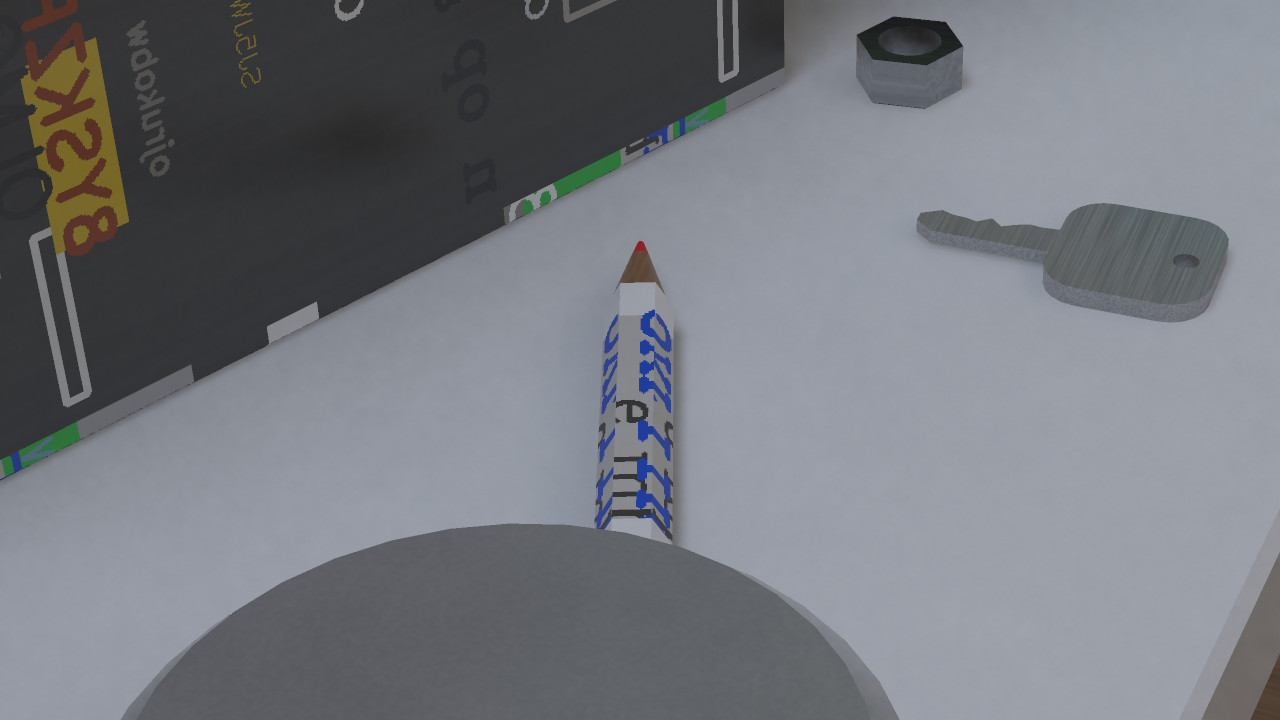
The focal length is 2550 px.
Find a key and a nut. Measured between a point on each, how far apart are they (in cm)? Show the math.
Key: pixel (1106, 257), depth ≈ 38.6 cm
Nut: pixel (909, 62), depth ≈ 42.7 cm
Gap in the image plane ≈ 4.3 cm
Depth gap = 42.7 − 38.6 = 4.1 cm
Total distance = √(gap in the image plane² + depth gap²) = √(4.3² + 4.1²) = 5.9 cm
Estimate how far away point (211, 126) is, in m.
0.355
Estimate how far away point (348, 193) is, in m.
0.379
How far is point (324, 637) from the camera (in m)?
0.273
